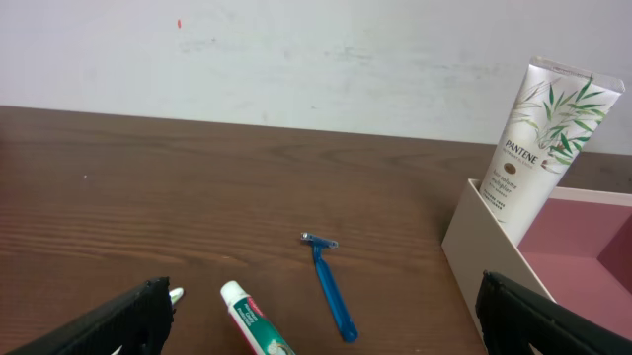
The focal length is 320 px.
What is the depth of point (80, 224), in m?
0.35
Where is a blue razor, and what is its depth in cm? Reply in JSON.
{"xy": [321, 243], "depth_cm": 35.1}
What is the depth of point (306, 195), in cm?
43.3
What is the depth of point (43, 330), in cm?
24.5
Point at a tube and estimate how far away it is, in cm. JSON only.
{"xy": [567, 97], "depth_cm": 23.2}
